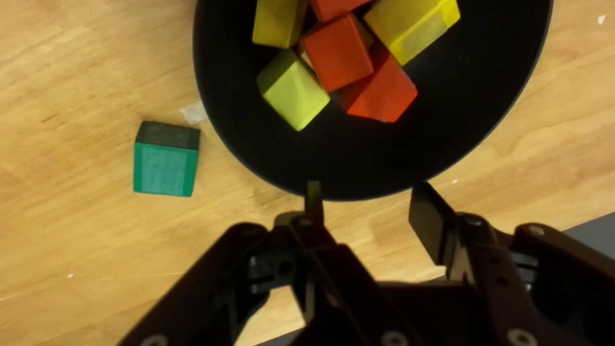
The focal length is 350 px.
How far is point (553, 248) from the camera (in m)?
0.109
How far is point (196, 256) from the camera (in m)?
0.320
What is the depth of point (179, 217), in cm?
28.8
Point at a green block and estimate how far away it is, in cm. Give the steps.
Pixel: (167, 142)
Opposite edges: (162, 194), (169, 124)
Size in the image = sqrt((169 - 162)**2 + (194 - 124)**2) = 70 px
True size ~ 4.7 cm
Distance = focal length * true size / size in the image = 350 * 4.7 / 70 = 23.5 cm
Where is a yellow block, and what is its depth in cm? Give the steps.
Pixel: (293, 92)
Opposite edges: (269, 65), (316, 115)
Size in the image = sqrt((316 - 269)**2 + (115 - 65)**2) = 69 px
True size ~ 4.1 cm
Distance = focal length * true size / size in the image = 350 * 4.1 / 69 = 20.8 cm
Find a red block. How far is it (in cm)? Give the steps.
Pixel: (334, 46)
Opposite edges: (325, 24), (353, 81)
Size in the image = sqrt((353 - 325)**2 + (81 - 24)**2) = 64 px
True size ~ 3.3 cm
Distance = focal length * true size / size in the image = 350 * 3.3 / 64 = 18.0 cm
